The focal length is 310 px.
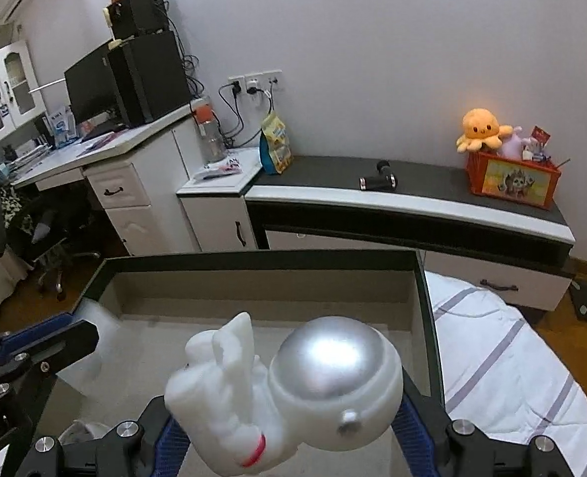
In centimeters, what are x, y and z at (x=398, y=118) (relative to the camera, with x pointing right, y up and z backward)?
(40.1, 47.9, -109.3)

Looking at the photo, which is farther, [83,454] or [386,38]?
[386,38]

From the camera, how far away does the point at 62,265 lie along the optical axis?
158.8 cm

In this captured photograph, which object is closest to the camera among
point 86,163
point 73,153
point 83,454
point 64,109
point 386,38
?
point 83,454

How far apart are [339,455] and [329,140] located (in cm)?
123.5

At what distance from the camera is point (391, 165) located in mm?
1152

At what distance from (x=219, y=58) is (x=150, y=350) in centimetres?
129.6

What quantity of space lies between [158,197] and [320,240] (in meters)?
0.631

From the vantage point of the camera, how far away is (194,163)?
1.267 meters

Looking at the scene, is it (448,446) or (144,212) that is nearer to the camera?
(448,446)

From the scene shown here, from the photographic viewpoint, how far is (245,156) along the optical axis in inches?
51.05

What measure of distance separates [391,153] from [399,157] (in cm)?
3.7

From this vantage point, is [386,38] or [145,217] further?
[145,217]

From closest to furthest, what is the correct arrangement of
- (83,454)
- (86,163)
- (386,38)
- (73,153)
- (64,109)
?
(83,454)
(386,38)
(86,163)
(73,153)
(64,109)

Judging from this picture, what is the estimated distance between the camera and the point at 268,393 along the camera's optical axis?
0.257 feet

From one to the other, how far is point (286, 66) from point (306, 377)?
1.267m

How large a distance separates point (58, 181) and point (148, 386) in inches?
55.21

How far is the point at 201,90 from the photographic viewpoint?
1.272 meters

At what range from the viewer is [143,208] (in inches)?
42.22

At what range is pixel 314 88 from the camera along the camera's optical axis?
3.713 ft

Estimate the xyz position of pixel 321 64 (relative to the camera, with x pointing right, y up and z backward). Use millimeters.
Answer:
(107, 685, -1060)

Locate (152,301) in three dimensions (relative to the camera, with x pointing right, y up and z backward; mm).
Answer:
(-137, -57, -272)

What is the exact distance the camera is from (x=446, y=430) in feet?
0.211
